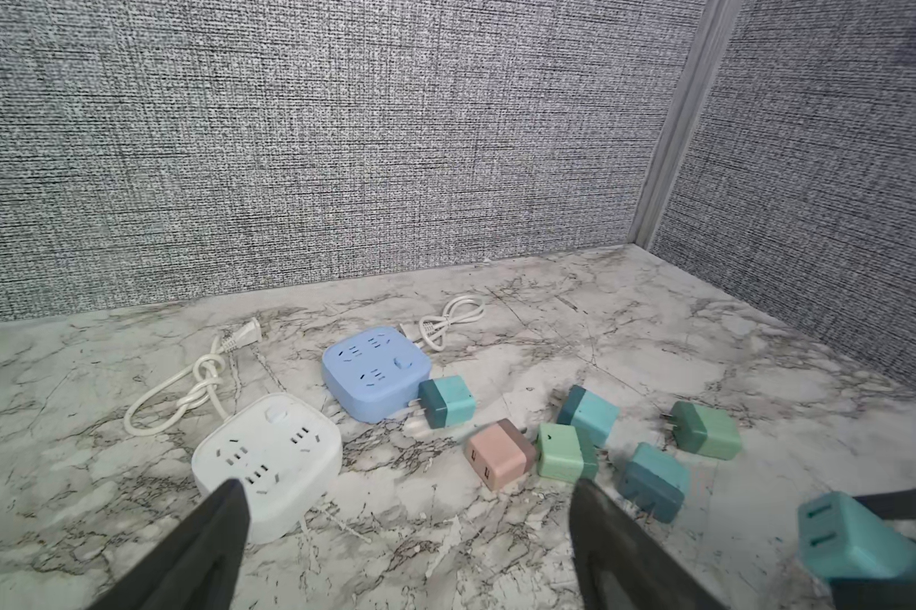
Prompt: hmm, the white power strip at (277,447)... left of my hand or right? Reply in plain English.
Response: left

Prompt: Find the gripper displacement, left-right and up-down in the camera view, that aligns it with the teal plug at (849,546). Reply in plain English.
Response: Needs 20.2 centimetres right and 8.8 centimetres down to point at the teal plug at (849,546).

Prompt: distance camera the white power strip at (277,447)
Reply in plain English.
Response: Around 30.8 centimetres.

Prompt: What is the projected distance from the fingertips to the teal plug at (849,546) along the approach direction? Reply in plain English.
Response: Roughly 3.9 centimetres.

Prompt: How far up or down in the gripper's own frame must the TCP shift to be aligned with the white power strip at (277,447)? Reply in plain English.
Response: For the arm to point straight at the white power strip at (277,447), its up/down shift in the tool frame is 16.2 centimetres down.

